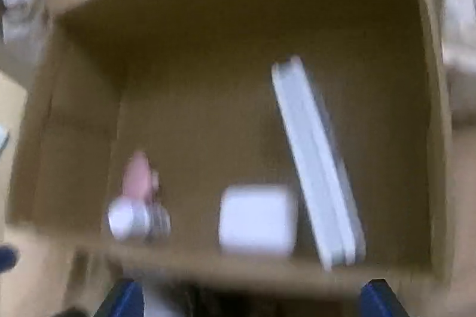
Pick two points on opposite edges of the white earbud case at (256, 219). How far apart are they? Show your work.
True size ≈ 5.4 cm
Endpoints: (218, 218), (297, 221)
Apparent size = √((297 - 218)² + (221 - 218)²) = 79 px
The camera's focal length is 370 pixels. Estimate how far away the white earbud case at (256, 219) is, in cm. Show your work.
Distance = focal length · true size / apparent size = 370 · 5.4 / 79 = 25.3 cm
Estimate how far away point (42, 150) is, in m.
0.26
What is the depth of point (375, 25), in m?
0.24
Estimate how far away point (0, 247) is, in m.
0.21
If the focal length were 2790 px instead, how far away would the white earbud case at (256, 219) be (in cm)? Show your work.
Distance = focal length · true size / apparent size = 2790 · 5.4 / 79 = 190.7 cm
